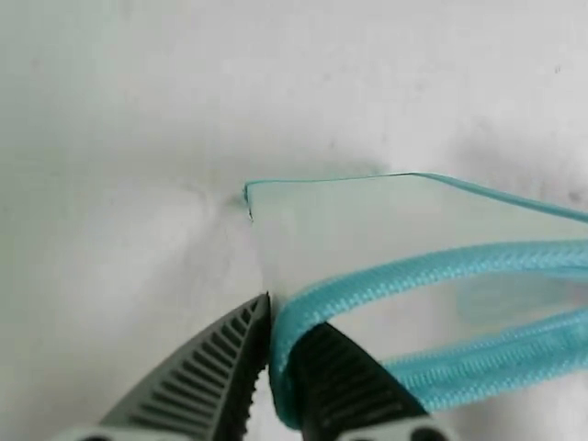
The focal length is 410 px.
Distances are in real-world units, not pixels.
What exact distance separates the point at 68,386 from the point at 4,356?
53 millimetres

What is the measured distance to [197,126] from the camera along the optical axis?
1.052ft

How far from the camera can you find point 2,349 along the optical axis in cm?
29.9

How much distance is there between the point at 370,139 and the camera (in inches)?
12.39

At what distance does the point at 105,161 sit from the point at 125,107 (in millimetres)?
45

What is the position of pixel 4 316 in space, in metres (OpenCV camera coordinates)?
(-0.211, 0.071, 0.303)

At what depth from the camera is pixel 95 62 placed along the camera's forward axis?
33.0 cm

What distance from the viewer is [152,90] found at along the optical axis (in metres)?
0.33

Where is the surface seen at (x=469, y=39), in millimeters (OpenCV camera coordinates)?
(138, -141, 325)

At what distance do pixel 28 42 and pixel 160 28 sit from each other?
0.11 meters

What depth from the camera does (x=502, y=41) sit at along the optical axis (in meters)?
0.33

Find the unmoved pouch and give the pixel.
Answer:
(368, 231)

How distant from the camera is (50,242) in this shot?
311 mm

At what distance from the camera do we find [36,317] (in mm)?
303

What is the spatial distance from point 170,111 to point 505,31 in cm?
26.9
